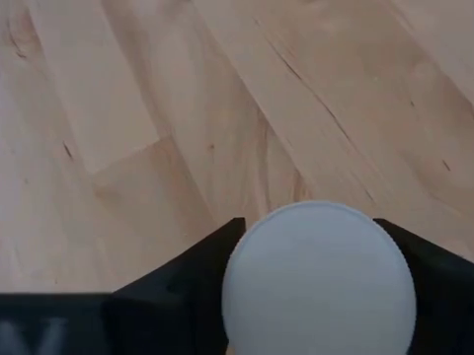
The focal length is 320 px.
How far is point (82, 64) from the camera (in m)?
0.189
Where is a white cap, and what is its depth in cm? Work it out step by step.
Location: (320, 301)
Endpoints: (224, 278), (411, 278)
Size in pixels = 411 - 224 = 187 px
Physical size: about 4.2 cm
Distance from the camera = focal length * physical size / size in pixels = 320 * 4.2 / 187 = 7.2 cm
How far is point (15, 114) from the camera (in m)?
0.180
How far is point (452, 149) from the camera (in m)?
0.158
